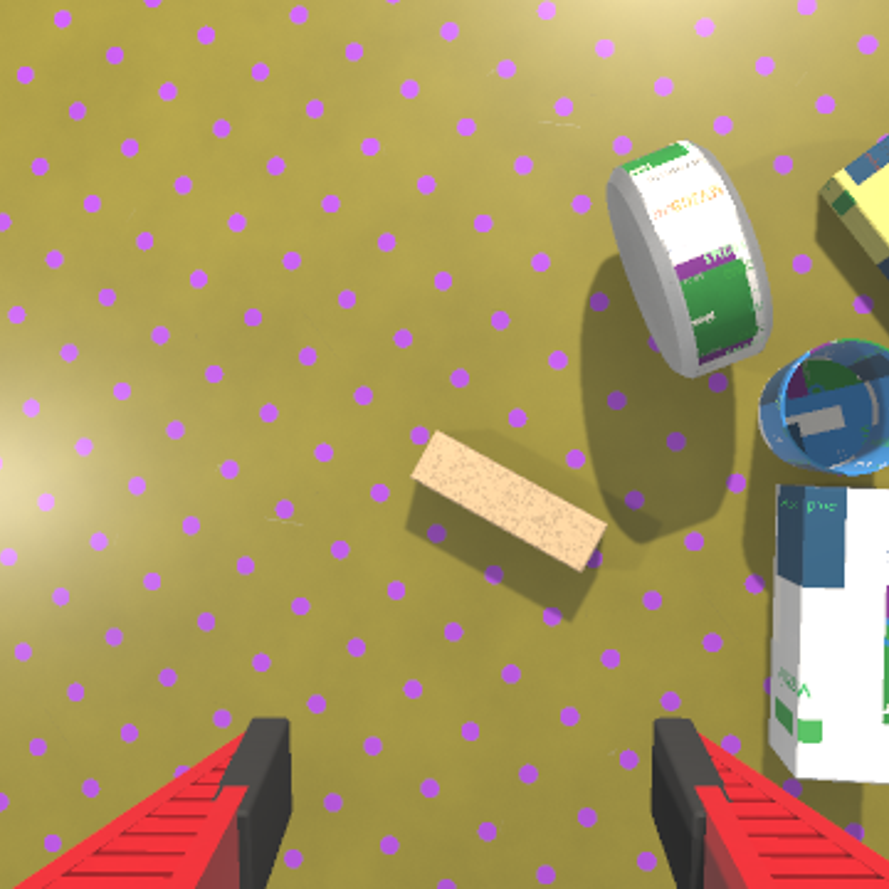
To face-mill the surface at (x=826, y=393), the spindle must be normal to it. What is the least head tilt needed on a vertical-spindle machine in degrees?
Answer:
about 0°
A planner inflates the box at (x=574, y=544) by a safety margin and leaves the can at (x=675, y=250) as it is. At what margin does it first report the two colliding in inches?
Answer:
about 3 inches
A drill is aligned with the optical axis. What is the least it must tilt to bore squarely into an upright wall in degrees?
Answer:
about 83°
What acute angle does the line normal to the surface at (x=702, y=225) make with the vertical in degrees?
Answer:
about 4°
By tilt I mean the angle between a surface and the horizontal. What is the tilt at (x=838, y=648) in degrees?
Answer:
about 0°
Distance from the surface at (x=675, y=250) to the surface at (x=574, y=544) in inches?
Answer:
about 5 inches
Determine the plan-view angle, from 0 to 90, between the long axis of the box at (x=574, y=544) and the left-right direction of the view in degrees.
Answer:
about 29°
